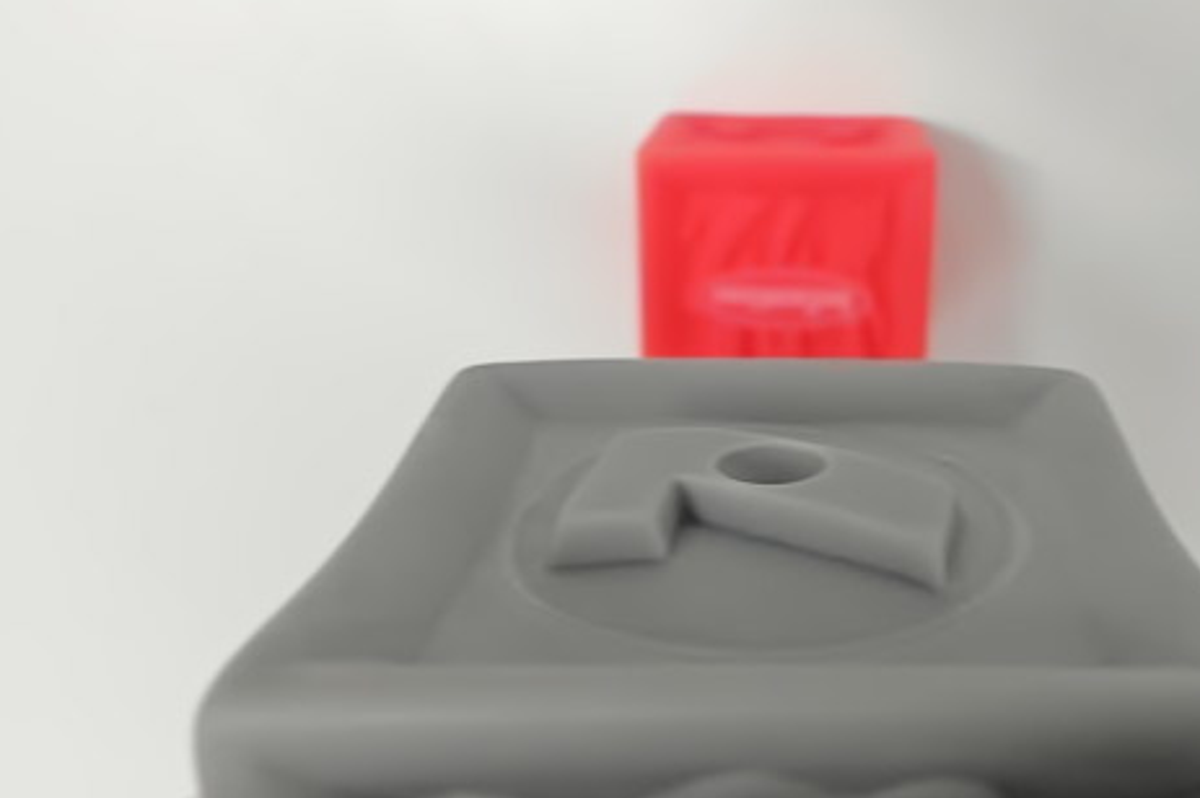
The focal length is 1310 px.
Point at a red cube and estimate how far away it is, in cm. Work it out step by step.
Pixel: (786, 226)
Edge pixels: (644, 235), (931, 235)
Size in the image = 931 - 644 = 287 px
Physical size ~ 5.3 cm
Distance = focal length * physical size / size in the image = 1310 * 5.3 / 287 = 24.2 cm
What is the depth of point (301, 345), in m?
0.300
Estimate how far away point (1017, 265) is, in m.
0.293
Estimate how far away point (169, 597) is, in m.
0.318
